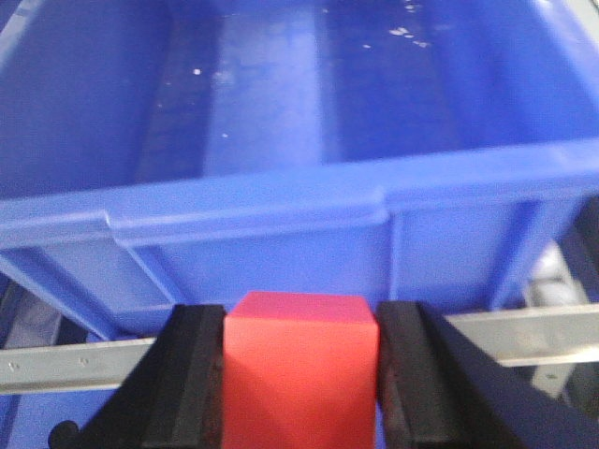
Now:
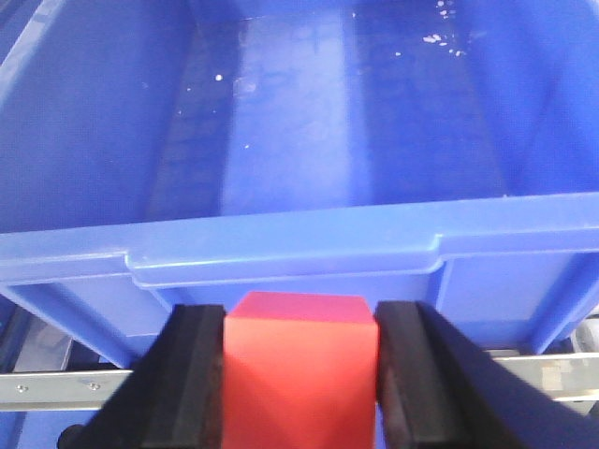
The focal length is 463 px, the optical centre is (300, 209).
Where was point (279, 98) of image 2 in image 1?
[255, 90]
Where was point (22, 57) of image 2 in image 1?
[7, 47]
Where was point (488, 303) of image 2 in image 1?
[440, 260]
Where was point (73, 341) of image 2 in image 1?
[62, 317]
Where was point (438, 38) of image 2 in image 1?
[404, 31]
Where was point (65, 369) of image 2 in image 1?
[55, 342]
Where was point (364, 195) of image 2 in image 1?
hidden
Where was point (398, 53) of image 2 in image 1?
[367, 46]
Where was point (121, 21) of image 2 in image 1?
[100, 16]
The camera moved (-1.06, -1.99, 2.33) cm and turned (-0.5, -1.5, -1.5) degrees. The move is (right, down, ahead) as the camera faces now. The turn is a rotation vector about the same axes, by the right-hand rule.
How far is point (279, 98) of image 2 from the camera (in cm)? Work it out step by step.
In image 1: (255, 90)
Lens distortion: small
Corrected for the turn = (255, 90) rotated by (0.5, 1.5, 1.5) degrees = (270, 85)
Disparity in y = 85 - 98 = -13 px
Pixels from centre = 85 - 209 = -124 px
Depth = (focal length * move down - pixels from centre * move ahead) / disparity = (463 * (-1.99) - (-124) * 2.33) / (-13) = (-921.37 - (-288.92)) / (-13) = -632.45 / (-13) = 48.7 cm
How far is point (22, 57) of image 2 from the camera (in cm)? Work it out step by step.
In image 1: (7, 47)
Lens distortion: small
Corrected for the turn = (7, 47) rotated by (0.5, 1.5, 1.5) degrees = (27, 38)
Disparity in y = 38 - 57 = -19 px
Pixels from centre = 38 - 209 = -171 px
Depth = (focal length * move down - pixels from centre * move ahead) / disparity = (463 * (-1.99) - (-171) * 2.33) / (-19) = (-921.37 - (-398.43)) / (-19) = -522.94 / (-19) = 27.5 cm
